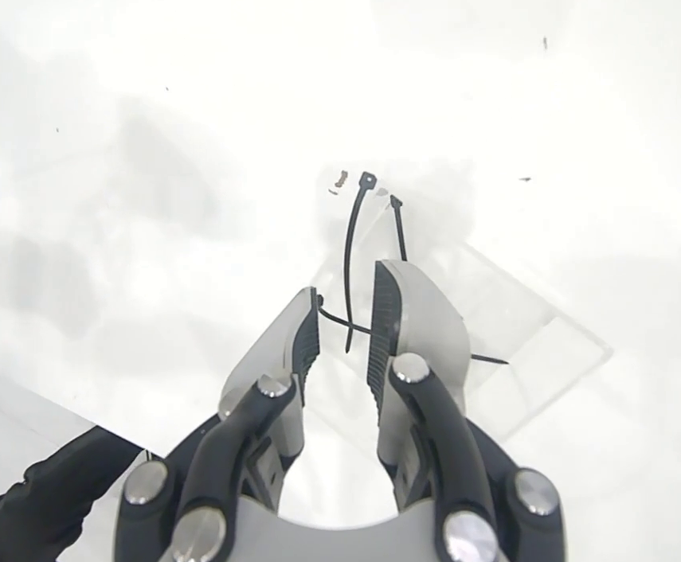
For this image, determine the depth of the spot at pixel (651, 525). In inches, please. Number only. 6.1
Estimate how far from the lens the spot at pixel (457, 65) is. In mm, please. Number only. 138
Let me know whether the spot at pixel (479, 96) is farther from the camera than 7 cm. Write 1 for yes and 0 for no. 1
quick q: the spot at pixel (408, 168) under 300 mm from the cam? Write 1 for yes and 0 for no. 1
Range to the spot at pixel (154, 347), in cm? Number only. 21.8
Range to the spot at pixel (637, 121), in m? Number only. 0.127
